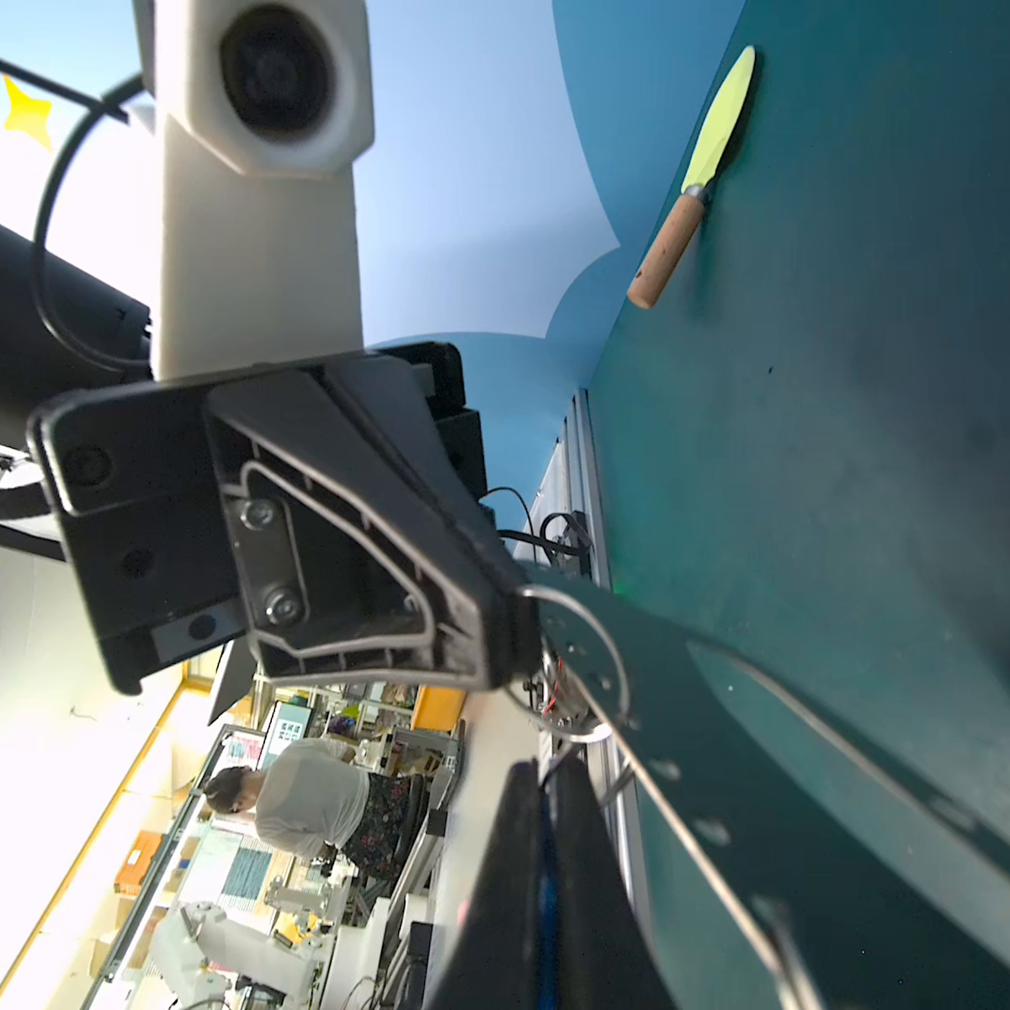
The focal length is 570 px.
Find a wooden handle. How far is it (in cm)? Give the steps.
Position in the image: (683, 219)
Opposite edges: (636, 304), (696, 195)
Span in pixels = √((696 - 636)² + (304 - 195)²) = 124 px
True span ≈ 8.6 cm
Distance = focal length · true span / span in pixels = 570 · 8.6 / 124 = 39.5 cm
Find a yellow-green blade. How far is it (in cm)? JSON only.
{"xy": [734, 89], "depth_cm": 41.7}
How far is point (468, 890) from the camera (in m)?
0.561
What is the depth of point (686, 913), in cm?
22.7
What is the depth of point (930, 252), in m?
0.194
